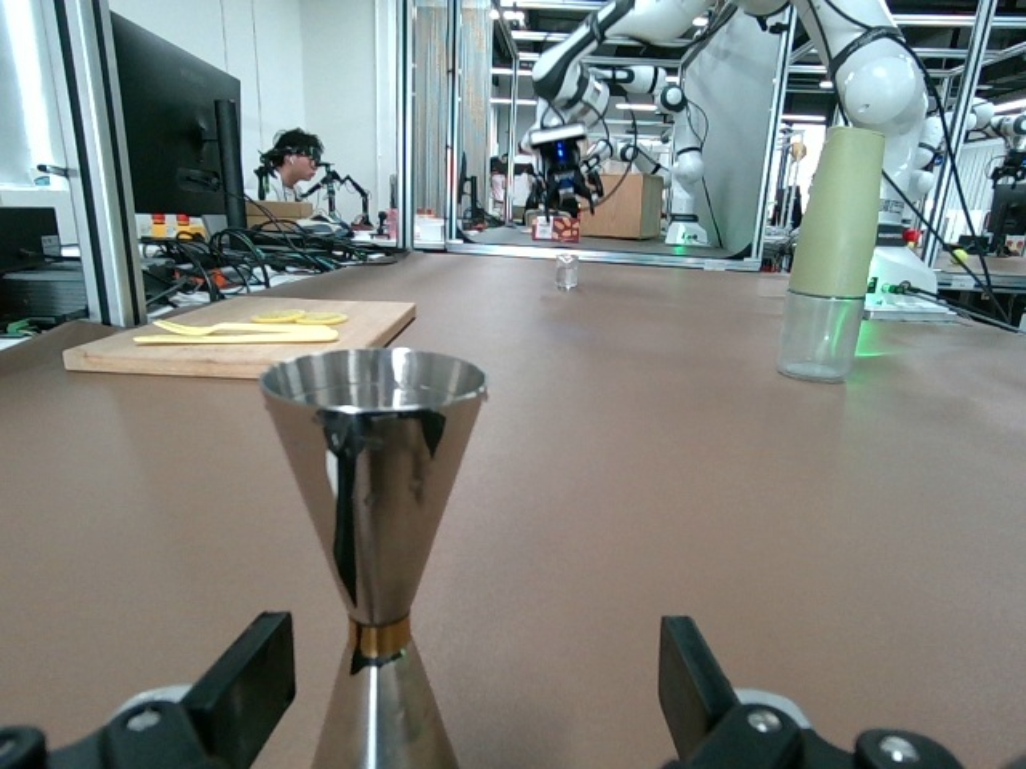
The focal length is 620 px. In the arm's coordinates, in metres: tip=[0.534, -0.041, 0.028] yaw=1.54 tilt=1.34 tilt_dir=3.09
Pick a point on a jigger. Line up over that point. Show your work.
Jigger: pixel (375, 423)
Where the gripper would land: (478, 747)
Gap right in the image ≈ -0.015 m
Gap up in the image ≈ -0.044 m (measured in the arm's xy plane; from this camera angle, the point appears above the landing spot)
Image right, in the arm's axes = (cos(yaw), sin(yaw)) = (cos(1.54), sin(1.54)) = (0.031, 1.000)
Image up, in the arm's axes = (-sin(yaw), cos(yaw)) = (-1.000, 0.031)
Move = gap right * image right + gap up * image up = -0.015 * (0.031, 1.000) + (-0.044) * (-1.000, 0.031) = (0.044, -0.016) m
Target = tip + move = (0.534, -0.041) + (0.044, -0.016) = (0.578, -0.057) m
Length of the move = sqrt(0.044^2 + (-0.016)^2) = 0.047 m
Lined up before moving (within 0.02 m)? 0.047 >= 0.02, so no
